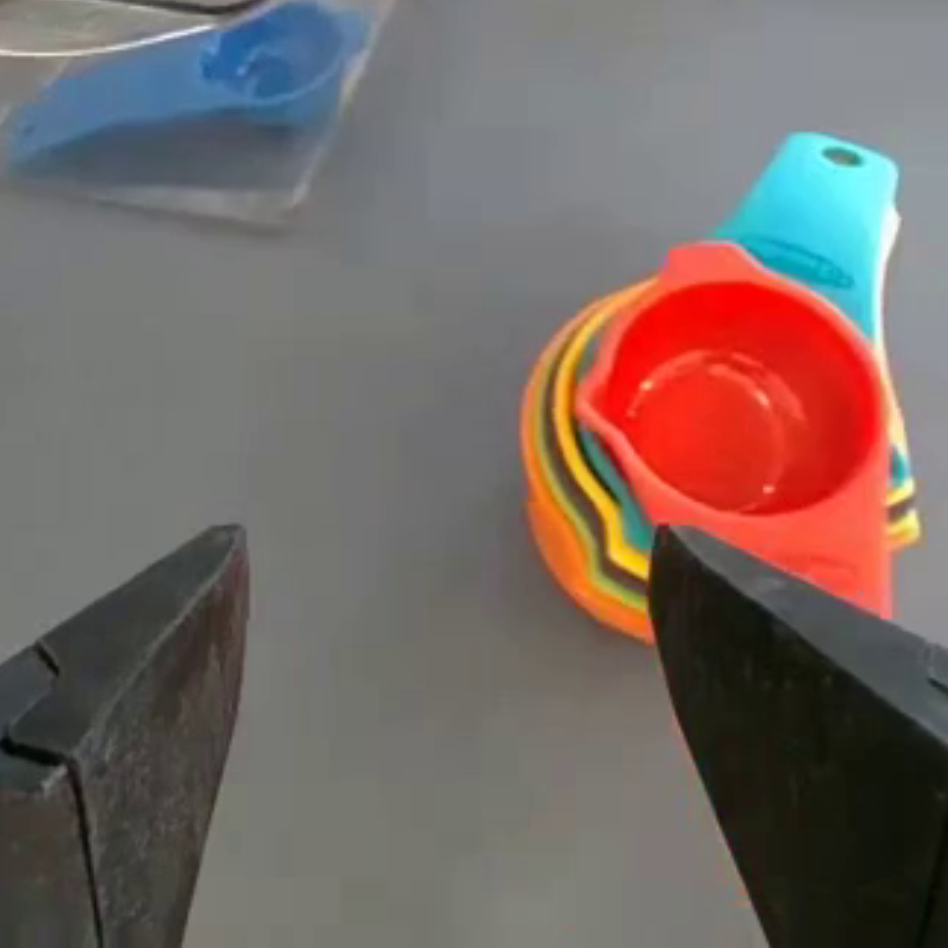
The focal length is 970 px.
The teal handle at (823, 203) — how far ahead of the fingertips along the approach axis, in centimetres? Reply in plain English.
The forward distance from the fingertips along the gripper's pointing direction to the teal handle at (823, 203) is 13.9 cm.
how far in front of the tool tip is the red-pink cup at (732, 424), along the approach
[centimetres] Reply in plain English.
For the fingertips to be even with the red-pink cup at (732, 424), the arm must advance 10.7 cm.
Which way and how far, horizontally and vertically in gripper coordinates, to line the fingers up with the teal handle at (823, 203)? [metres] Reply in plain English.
The sideways and vertical offset from the gripper's axis to the teal handle at (823, 203) is 0.095 m right and 0.025 m up.
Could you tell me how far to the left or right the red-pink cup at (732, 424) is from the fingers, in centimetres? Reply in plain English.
Measured left/right from the fingertips, the red-pink cup at (732, 424) sits 6.8 cm right.
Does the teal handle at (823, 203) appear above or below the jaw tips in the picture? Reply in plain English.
The teal handle at (823, 203) appears above the jaw tips in the picture.
